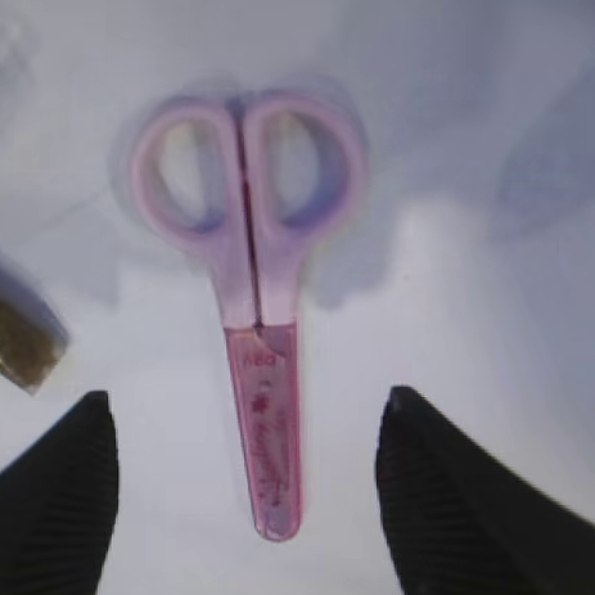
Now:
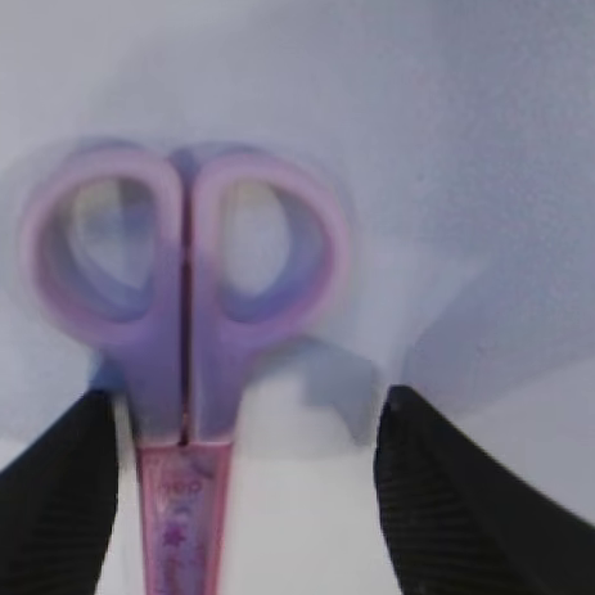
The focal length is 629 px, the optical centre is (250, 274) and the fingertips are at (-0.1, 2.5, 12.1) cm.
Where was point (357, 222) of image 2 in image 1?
[368, 142]
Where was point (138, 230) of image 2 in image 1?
[208, 164]
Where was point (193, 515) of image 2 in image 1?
[272, 386]
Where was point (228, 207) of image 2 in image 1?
[270, 138]
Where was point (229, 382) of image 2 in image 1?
[287, 272]
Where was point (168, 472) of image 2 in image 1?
[250, 349]
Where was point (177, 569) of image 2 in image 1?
[265, 434]
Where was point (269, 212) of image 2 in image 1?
[302, 140]
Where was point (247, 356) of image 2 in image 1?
[297, 251]
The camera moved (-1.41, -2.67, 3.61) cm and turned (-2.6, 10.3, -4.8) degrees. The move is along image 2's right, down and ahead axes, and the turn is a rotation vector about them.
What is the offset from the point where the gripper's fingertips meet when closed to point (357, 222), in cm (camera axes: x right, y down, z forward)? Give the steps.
Match in image 1: (368, 142)
Lens distortion: small
Without the rotation = (368, 142) rotated by (2.6, -10.3, 4.8) degrees = (266, 120)
Parallax in y = 120 − 222 = -102 px
Pixels from centre = 120 − 274 = -154 px
Depth = (focal length × move down − pixels from centre × move ahead) / parallax = (629 × (-2.67) − (-154) × 3.61) / (-102) = (-1679.43 − (-555.94)) / (-102) = -1123.49 / (-102) = 11.0 cm
Right of the camera = (x − centre x) × depth / focal length = (357 − 250) × 11.0 / 629 = 1.9 cm
Down from the camera = (y − centre y) × depth / focal length = (222 − 274) × 11.0 / 629 = -0.9 cm
Offset = (right, down, depth) − fingertips = (1.9, -0.9, 11.0) − (-0.1, 2.5, 12.1) = (2.0, -3.4, -1.1) cm
Between the fingers? no
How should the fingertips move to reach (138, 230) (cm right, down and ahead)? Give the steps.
Match in image 1: (208, 164)
Lens distortion: small
Without the rotation = (208, 164) rotated by (2.6, -10.3, 4.8) degrees = (102, 123)
Parallax in y = 123 − 230 = -107 px
Pixels from centre = 123 − 274 = -151 px
Depth = (focal length × move down − pixels from centre × move ahead) / parallax = (629 × (-2.67) − (-151) × 3.61) / (-107) = (-1679.43 − (-545.11)) / (-107) = -1134.32 / (-107) = 10.6 cm
Right of the camera = (x − centre x) × depth / focal length = (138 − 250) × 10.6 / 629 = -1.9 cm
Down from the camera = (y − centre y) × depth / focal length = (230 − 274) × 10.6 / 629 = -0.7 cm
Offset = (right, down, depth) − fingertips = (-1.9, -0.7, 10.6) − (-0.1, 2.5, 12.1) = (-1.8, -3.2, -1.5) cm
Between the fingers? no
